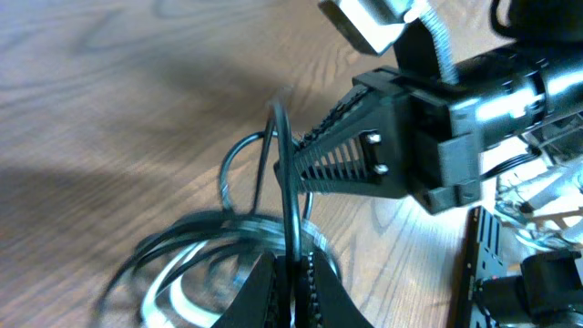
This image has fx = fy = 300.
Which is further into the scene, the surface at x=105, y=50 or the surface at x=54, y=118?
the surface at x=105, y=50
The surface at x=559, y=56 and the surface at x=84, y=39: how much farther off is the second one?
205 mm
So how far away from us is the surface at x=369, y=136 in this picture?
169 mm
